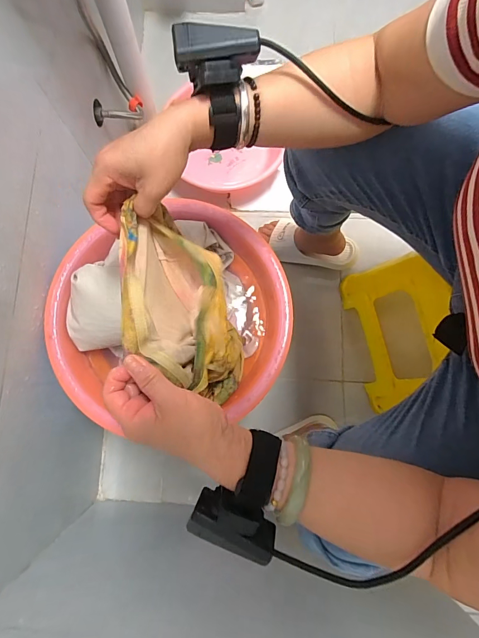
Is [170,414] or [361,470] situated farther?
[361,470]

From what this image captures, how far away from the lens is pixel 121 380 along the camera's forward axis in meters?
0.285

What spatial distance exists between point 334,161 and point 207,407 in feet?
0.999

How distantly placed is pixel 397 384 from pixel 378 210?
1.226 feet

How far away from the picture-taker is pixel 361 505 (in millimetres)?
280

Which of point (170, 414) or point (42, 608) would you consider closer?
point (170, 414)

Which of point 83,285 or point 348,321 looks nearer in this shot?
point 83,285

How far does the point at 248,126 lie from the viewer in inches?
12.30

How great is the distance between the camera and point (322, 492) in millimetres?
285

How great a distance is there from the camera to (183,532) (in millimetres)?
613

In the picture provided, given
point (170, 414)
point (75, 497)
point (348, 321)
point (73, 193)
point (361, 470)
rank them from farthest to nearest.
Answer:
point (348, 321)
point (75, 497)
point (73, 193)
point (361, 470)
point (170, 414)

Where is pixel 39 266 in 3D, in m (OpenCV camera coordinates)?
(-0.293, -0.079, 0.474)

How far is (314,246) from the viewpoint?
0.730 meters

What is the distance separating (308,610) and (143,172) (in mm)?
513

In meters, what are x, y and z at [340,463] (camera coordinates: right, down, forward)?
(0.085, 0.122, 0.304)

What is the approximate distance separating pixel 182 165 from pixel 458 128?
26.9 centimetres

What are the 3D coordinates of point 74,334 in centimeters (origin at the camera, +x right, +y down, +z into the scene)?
(-24.0, 2.0, 47.5)

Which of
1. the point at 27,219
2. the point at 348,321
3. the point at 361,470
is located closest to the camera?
the point at 361,470

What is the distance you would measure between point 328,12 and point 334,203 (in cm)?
86.7

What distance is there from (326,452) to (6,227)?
0.441 meters

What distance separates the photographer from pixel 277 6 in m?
0.893

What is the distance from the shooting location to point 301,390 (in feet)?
2.521

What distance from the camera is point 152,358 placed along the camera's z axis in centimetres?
29.3
